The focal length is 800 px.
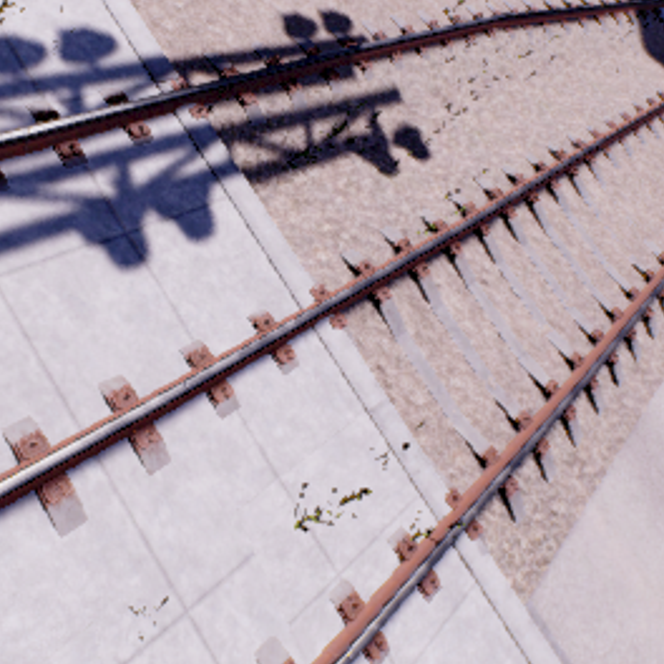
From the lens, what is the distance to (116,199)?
6.13 metres

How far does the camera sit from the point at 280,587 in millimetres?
5662

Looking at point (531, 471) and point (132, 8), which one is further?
point (531, 471)

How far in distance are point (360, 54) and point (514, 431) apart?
469cm

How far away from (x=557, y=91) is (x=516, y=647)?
949 centimetres

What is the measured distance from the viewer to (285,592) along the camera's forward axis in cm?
567

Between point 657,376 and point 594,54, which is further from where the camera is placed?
point 594,54

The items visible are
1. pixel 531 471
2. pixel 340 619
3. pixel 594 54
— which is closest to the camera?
pixel 340 619

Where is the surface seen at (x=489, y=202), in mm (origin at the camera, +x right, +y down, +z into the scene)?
(1801, -1590, 10127)

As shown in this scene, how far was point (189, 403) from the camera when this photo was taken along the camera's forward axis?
579 centimetres

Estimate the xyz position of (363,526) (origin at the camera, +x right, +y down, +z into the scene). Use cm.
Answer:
(18, 149, 643)

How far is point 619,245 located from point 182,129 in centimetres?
747

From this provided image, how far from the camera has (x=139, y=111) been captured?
21.7 feet

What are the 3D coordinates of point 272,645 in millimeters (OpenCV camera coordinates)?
(-432, 2046, 5419)

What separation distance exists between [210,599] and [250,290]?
254 cm

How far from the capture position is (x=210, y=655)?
200 inches

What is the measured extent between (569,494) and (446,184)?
3.65 metres

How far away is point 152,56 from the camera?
7117mm

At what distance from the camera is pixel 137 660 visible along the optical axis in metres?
4.74

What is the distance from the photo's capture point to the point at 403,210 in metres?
8.88

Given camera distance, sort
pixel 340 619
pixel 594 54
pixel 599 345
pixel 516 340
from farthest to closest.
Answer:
pixel 594 54, pixel 599 345, pixel 516 340, pixel 340 619

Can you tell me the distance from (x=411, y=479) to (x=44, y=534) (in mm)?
3328

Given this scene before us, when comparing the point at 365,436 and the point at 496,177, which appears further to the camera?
the point at 496,177
